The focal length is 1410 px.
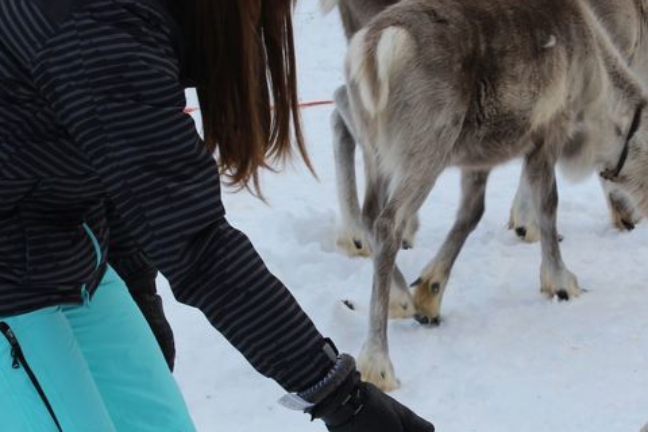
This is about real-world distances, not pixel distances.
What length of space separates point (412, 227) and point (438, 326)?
30.5 inches

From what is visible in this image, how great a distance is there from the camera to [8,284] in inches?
99.2

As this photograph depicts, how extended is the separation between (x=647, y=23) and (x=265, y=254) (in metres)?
2.06

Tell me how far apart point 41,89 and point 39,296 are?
0.41m

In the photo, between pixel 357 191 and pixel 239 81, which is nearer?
pixel 239 81

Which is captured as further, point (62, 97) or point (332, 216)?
point (332, 216)

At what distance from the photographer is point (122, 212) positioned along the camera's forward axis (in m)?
2.27

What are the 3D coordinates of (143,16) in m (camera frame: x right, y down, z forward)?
(-0.29, -0.33, 2.32)

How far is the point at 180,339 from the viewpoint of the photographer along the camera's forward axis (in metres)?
5.38

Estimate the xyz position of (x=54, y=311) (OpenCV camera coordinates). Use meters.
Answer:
(-0.48, 0.17, 2.58)

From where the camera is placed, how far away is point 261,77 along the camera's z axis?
270 cm

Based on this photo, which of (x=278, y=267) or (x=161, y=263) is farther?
(x=278, y=267)

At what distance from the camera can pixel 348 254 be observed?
611 centimetres

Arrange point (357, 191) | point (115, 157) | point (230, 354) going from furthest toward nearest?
point (357, 191) → point (230, 354) → point (115, 157)

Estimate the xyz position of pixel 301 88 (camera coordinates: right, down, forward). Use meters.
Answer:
(-0.14, -0.78, 8.65)

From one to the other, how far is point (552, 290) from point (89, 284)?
3.29 meters

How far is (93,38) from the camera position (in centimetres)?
225

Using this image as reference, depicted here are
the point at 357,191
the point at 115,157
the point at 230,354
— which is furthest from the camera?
the point at 357,191

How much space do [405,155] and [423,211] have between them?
155 centimetres

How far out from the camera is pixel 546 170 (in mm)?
5484

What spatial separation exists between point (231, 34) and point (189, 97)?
5.92 m

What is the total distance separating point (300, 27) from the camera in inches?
383

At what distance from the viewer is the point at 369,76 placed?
5.12m
